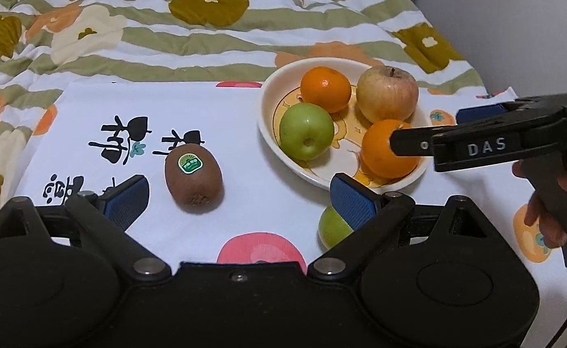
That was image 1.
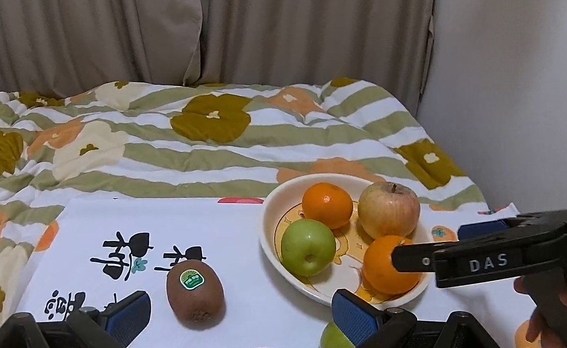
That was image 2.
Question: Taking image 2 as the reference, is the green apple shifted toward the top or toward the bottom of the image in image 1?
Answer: toward the top

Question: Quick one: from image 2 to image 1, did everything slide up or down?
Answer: up

